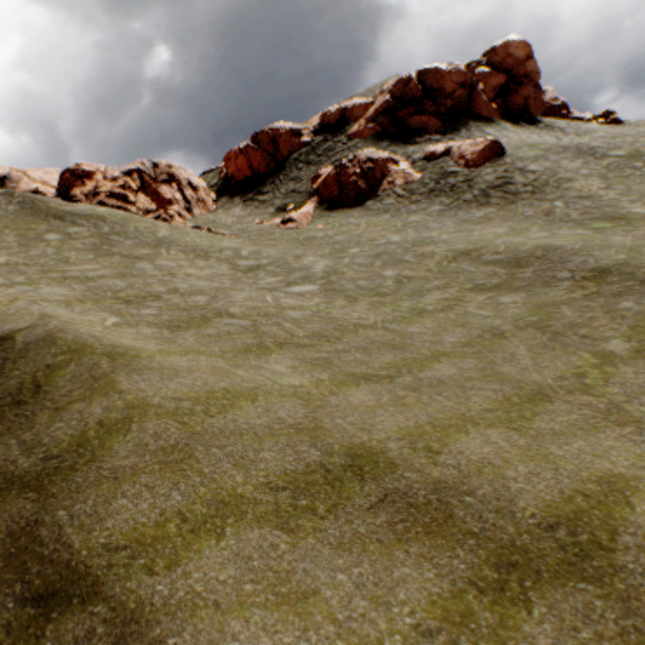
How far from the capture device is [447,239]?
29.7 metres

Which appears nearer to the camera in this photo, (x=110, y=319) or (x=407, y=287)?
(x=110, y=319)

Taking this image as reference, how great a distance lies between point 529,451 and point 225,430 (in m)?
6.08

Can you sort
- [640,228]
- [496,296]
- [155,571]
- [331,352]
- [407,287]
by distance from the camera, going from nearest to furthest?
[155,571], [331,352], [496,296], [407,287], [640,228]

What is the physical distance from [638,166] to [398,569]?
115 ft

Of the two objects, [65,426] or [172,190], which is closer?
[65,426]

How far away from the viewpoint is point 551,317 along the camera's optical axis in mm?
19221

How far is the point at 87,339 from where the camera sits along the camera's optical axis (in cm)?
1399

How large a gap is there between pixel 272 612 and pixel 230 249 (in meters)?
24.2

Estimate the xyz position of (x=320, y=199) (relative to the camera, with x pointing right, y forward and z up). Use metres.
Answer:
(-0.45, 41.97, 8.41)

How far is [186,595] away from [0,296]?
1573cm

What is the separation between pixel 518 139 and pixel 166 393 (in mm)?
41712

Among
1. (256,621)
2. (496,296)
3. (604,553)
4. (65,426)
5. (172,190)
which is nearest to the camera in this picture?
(256,621)

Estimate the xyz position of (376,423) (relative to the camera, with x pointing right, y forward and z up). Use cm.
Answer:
(112, 1217, -225)

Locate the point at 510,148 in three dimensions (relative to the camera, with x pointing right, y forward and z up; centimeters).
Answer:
(1186, 4111, 1087)

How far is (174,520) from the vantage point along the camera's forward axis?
8500mm

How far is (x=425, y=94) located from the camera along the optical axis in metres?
49.4

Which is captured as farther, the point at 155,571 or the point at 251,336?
the point at 251,336

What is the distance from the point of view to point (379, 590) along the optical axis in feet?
26.1

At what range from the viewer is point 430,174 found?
3975 centimetres

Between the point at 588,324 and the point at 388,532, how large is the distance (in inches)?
469

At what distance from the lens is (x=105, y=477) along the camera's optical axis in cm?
930

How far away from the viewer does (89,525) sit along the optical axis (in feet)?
26.6
